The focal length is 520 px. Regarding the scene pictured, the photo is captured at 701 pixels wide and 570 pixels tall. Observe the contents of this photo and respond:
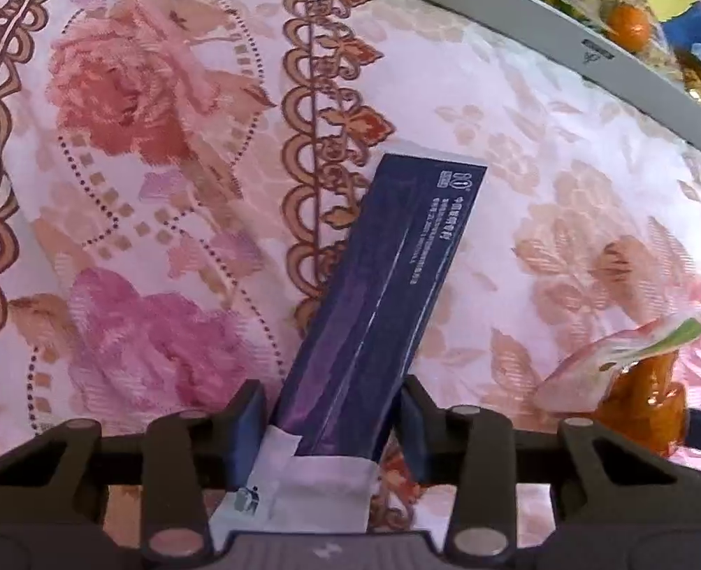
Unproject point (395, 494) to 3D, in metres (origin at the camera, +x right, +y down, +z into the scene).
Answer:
(0.016, 0.075, 0.175)

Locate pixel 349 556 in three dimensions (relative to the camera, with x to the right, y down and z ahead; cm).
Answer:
(0.0, 3.4, 5.9)

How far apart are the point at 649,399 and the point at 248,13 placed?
25.1 cm

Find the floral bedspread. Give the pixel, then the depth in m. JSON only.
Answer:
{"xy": [82, 131], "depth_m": 0.181}

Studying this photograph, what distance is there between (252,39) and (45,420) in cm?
19.0

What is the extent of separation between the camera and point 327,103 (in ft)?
0.737

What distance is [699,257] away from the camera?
11.04 inches

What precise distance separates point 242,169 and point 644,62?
11.34 inches

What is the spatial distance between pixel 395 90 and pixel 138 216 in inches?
5.36

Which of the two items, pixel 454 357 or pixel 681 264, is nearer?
pixel 454 357

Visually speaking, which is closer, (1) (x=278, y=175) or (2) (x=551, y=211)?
(1) (x=278, y=175)

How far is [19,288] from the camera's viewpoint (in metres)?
0.157

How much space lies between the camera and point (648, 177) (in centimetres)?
28.9

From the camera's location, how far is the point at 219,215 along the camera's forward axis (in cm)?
19.1

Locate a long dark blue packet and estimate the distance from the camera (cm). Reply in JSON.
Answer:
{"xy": [382, 285], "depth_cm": 15.3}

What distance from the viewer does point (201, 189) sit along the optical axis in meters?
0.191

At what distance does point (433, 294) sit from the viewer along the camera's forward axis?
0.153 metres

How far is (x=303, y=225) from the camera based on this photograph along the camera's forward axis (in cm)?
20.0

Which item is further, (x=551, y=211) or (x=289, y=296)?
(x=551, y=211)
